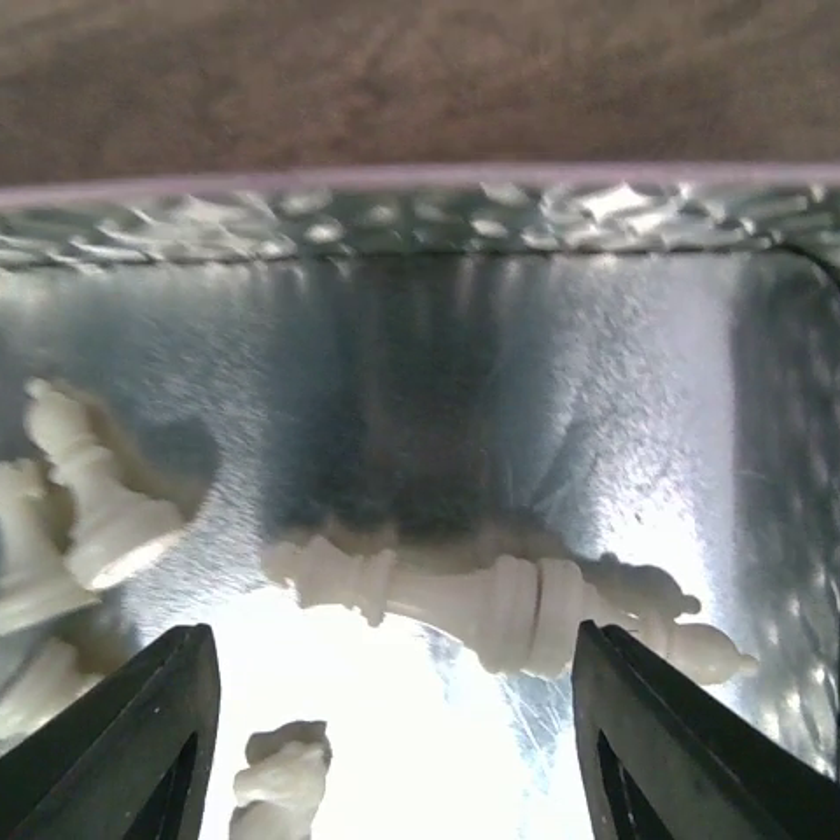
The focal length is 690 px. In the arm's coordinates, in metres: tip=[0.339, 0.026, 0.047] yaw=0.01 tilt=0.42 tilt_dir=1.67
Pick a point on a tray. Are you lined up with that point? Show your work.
Tray: pixel (352, 219)
Where the gripper would land: (399, 614)
Gap right in the image ≈ -0.006 m
Gap up in the image ≈ 0.063 m
Image right, in the arm's axes = (cos(yaw), sin(yaw)) = (cos(0.01), sin(0.01)) = (1.000, 0.010)
Image up, in the arm's axes = (-sin(yaw), cos(yaw)) = (-0.010, 1.000)
Move = gap right · image right + gap up · image up = -0.006 · (1.000, 0.010) + 0.063 · (-0.010, 1.000) = (-0.007, 0.063) m
New position = tip + move = (0.339, 0.026) + (-0.007, 0.063) = (0.332, 0.089) m
Distance to move = √((-0.007)² + 0.063²) = 0.063 m
Lined up (within 0.02 m)? 0.063 ≥ 0.02, so no
